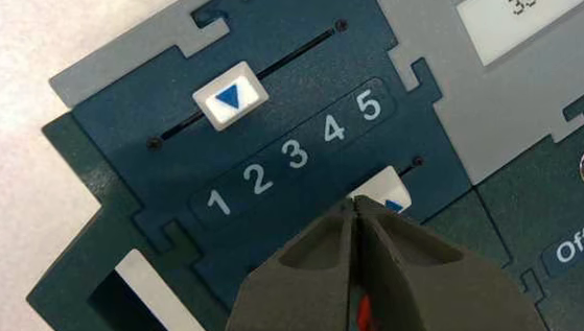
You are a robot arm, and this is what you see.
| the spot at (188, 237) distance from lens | 156 millimeters |
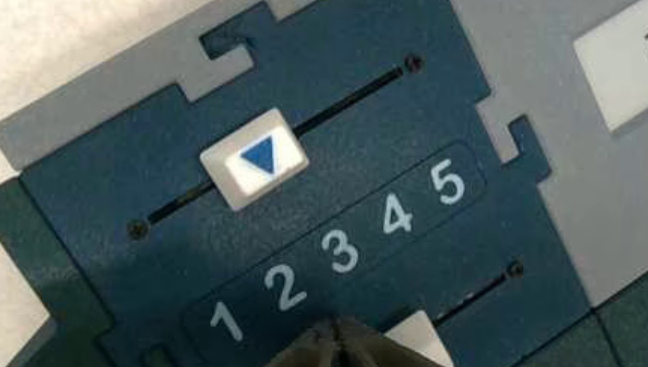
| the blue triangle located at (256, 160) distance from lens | 126 millimeters |
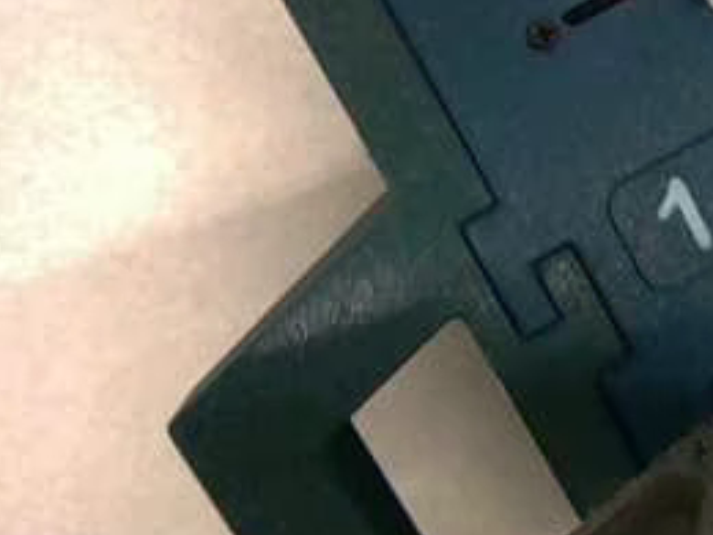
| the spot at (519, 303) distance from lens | 147 millimeters |
